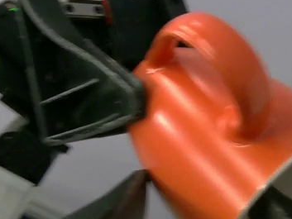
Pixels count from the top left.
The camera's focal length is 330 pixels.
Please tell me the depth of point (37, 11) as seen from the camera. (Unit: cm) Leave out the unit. 18.7
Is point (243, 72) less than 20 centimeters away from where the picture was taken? yes
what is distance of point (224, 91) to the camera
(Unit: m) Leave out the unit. 0.117
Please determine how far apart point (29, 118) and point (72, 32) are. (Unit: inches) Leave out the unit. 6.0
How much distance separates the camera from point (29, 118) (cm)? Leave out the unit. 31.1
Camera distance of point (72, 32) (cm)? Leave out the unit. 18.3
